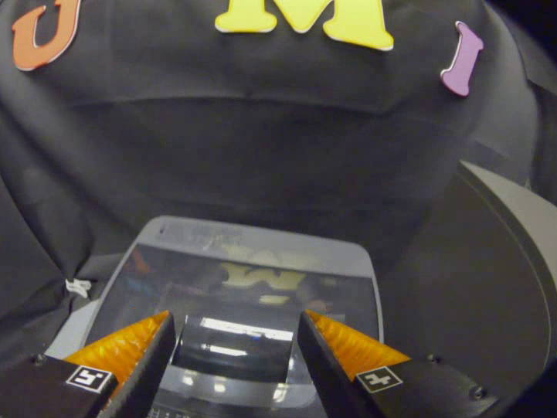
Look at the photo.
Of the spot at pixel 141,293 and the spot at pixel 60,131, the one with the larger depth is the spot at pixel 60,131.
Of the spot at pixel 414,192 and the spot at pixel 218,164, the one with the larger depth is the spot at pixel 414,192.
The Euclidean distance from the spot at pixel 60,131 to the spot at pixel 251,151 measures 21.5 inches.
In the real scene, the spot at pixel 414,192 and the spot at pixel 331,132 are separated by 14.0 inches, point to point.
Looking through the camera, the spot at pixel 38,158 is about 19.0 inches away.
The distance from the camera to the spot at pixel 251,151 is 22.6 inches.
